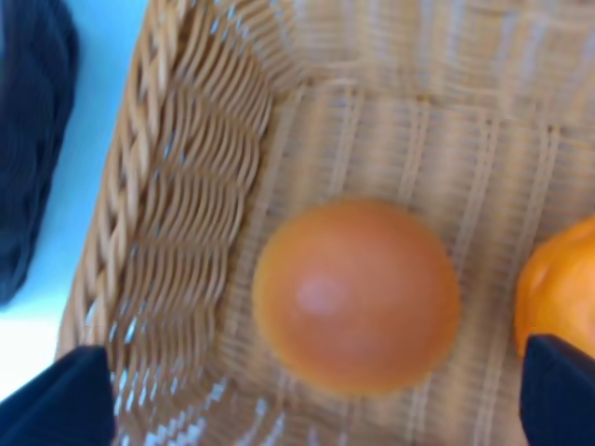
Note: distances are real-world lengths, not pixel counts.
What's the spatial distance between the point at (564, 325) and the point at (351, 59)?
Answer:
Approximately 11.8 centimetres
Point to a peach-like fruit.
Answer:
(356, 296)
camera distance: the point at (567, 266) less than the point at (556, 430)? True or false?
Answer:
False
